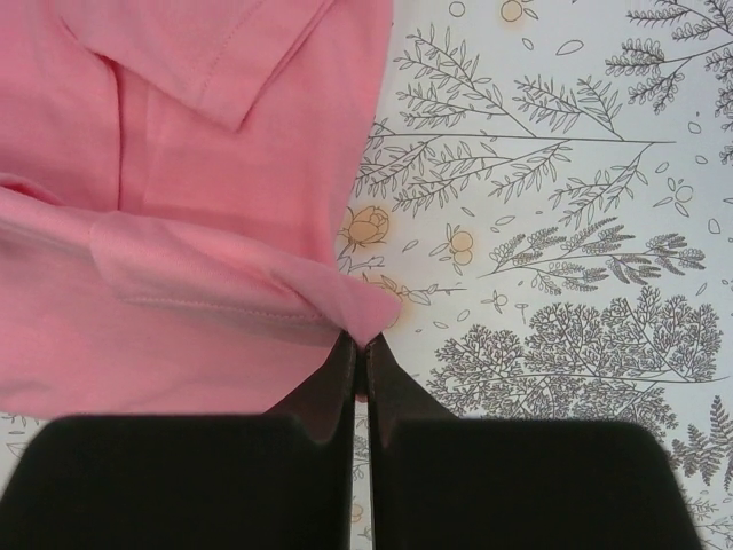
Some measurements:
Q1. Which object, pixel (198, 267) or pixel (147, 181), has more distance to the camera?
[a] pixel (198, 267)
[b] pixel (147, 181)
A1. b

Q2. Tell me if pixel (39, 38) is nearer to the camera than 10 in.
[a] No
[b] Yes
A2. b

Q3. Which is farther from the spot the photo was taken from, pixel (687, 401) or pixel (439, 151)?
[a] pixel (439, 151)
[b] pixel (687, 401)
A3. b

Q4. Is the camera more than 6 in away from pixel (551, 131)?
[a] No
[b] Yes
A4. b

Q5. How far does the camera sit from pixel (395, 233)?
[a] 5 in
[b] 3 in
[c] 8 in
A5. c

